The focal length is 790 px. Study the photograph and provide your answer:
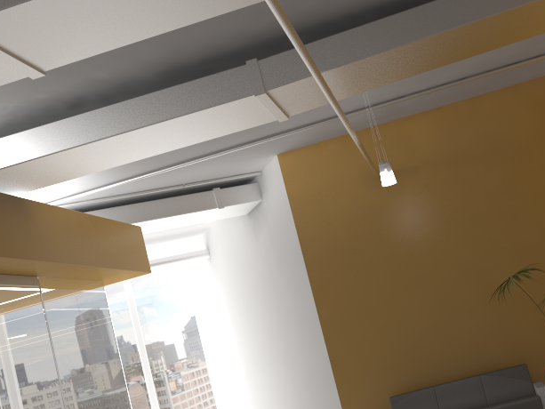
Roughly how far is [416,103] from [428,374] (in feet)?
12.3

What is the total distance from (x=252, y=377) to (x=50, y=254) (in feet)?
23.8

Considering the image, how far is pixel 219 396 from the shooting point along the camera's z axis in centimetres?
1820

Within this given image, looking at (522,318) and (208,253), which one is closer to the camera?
(522,318)

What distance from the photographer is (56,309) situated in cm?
960

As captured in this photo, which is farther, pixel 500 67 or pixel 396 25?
pixel 500 67

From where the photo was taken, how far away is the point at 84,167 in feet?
26.9

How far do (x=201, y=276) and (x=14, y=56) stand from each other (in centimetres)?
1243

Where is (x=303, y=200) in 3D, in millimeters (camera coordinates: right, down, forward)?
(454, -56, 11429)

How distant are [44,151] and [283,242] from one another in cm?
514

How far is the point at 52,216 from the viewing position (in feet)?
29.9

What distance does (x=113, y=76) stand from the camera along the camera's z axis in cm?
729

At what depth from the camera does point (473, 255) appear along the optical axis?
10785 millimetres

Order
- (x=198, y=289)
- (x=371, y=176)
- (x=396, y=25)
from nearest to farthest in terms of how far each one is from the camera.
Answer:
1. (x=396, y=25)
2. (x=371, y=176)
3. (x=198, y=289)

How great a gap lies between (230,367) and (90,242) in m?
7.53

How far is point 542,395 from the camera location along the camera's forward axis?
9.38 meters

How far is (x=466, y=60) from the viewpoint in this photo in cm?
933

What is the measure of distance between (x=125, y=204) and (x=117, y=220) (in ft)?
1.86

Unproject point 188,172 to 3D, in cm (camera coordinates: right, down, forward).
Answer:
(-120, -44, 1139)

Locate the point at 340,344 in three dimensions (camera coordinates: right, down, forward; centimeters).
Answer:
(96, 198, 1105)

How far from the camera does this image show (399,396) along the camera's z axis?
10.4 meters

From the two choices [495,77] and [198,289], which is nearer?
[495,77]

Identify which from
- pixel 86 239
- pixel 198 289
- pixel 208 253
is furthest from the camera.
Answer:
pixel 198 289
